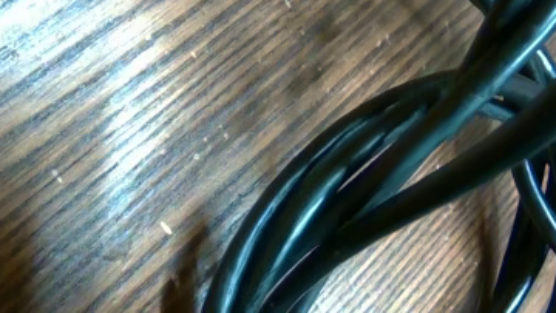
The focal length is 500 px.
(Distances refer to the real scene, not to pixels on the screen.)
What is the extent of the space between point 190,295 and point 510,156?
6.3cm

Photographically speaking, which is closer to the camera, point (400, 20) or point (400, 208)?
point (400, 208)

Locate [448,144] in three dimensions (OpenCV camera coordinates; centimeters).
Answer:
(4.4, -0.3, 13.7)

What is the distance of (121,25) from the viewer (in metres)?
0.090

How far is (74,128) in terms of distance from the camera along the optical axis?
8.6 cm

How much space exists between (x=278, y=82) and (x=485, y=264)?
88 mm

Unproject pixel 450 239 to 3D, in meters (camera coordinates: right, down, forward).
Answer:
(0.047, 0.023, 0.142)

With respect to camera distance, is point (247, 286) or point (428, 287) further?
point (428, 287)

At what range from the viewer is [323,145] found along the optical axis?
107 mm

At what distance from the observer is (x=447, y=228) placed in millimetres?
141

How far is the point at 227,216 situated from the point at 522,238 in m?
0.096

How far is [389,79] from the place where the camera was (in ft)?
0.413

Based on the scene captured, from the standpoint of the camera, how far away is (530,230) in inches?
5.96

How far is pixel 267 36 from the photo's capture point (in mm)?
107

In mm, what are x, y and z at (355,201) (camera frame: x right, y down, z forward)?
(14, 9, 96)

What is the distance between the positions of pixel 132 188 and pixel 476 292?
0.356ft

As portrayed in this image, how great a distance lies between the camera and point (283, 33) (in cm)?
10.8

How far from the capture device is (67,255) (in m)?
0.086

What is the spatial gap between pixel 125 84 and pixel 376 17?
0.205 feet

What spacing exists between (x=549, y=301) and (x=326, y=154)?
0.114 meters

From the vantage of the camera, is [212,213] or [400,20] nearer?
[212,213]
